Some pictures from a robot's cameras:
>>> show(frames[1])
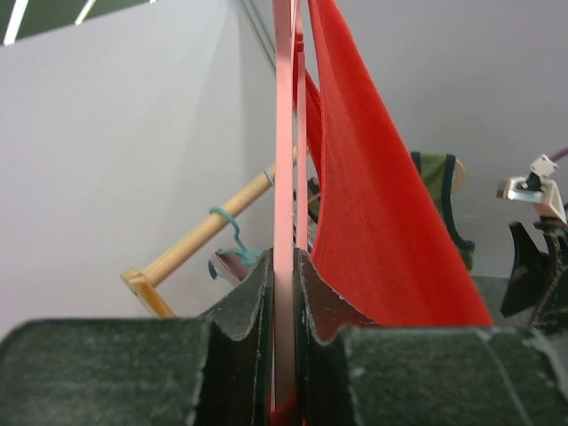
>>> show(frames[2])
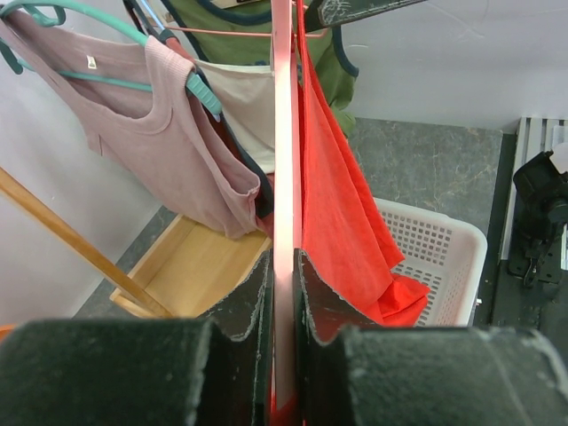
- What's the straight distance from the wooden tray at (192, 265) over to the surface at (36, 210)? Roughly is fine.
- I get 36 cm.
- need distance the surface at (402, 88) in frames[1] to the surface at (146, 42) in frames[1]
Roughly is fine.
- Roughly 56 cm.
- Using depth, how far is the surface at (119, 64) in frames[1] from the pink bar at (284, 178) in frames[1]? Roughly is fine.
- Estimated: 68 cm.
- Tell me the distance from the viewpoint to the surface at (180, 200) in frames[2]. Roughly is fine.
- The surface at (180, 200) in frames[2] sits about 59 cm away.
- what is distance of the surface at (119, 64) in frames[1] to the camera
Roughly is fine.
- It's about 67 cm away.
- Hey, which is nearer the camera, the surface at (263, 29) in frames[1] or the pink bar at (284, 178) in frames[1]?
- The pink bar at (284, 178) in frames[1] is closer.
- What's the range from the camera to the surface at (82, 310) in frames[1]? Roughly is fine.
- 62 cm.
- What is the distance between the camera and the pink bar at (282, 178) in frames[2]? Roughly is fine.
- Roughly 14 cm.
